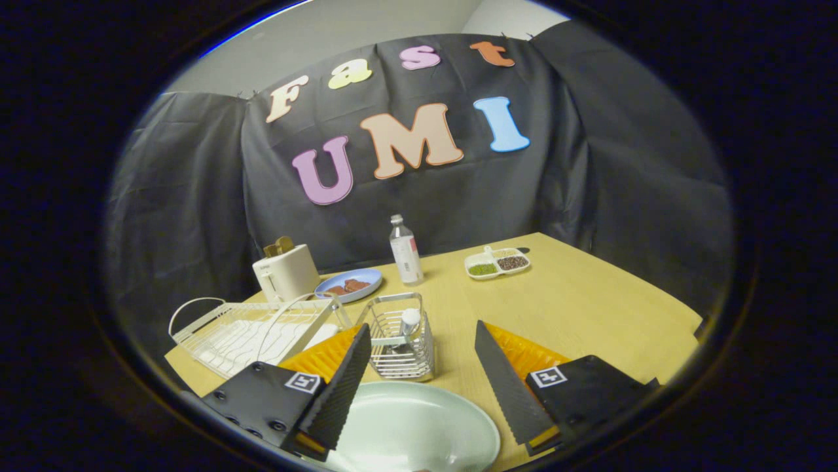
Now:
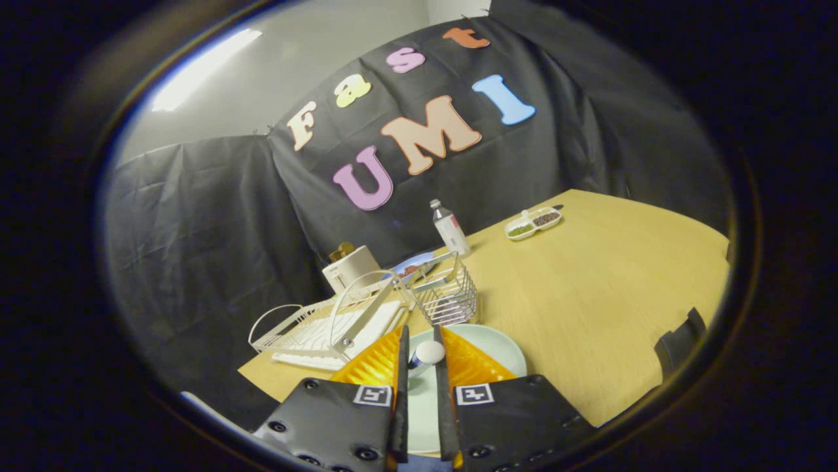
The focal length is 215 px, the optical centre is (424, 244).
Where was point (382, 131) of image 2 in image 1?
[362, 123]
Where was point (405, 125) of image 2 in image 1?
[388, 123]
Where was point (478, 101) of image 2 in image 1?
[473, 119]
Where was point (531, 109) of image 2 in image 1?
[526, 141]
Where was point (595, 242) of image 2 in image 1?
[566, 302]
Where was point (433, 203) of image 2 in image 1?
[395, 219]
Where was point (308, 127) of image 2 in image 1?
[289, 101]
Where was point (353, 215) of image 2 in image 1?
[301, 205]
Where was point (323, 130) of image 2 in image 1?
[303, 107]
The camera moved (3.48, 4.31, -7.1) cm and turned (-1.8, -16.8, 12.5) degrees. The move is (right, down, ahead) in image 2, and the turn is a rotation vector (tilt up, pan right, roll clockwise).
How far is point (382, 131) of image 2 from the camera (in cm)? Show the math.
In image 1: (362, 123)
Lens distortion: too large to triangulate
Estimated depth ~ 83.1 cm
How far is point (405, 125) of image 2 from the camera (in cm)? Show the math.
In image 1: (388, 123)
Lens distortion: too large to triangulate
Estimated depth ~ 79.6 cm
